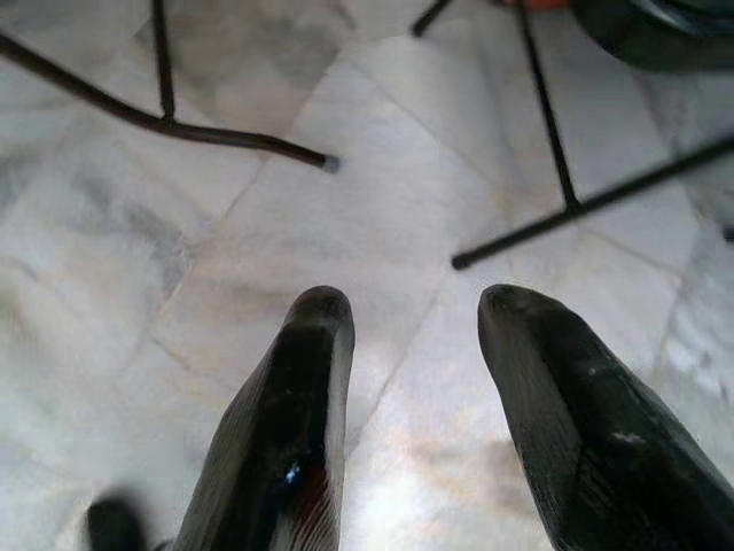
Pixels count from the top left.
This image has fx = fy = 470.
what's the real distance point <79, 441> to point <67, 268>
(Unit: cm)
Roughly 24.4 cm.

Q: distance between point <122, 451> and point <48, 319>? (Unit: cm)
Roughly 21.6 cm.

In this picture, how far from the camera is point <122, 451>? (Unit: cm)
Roughly 59.7 cm.

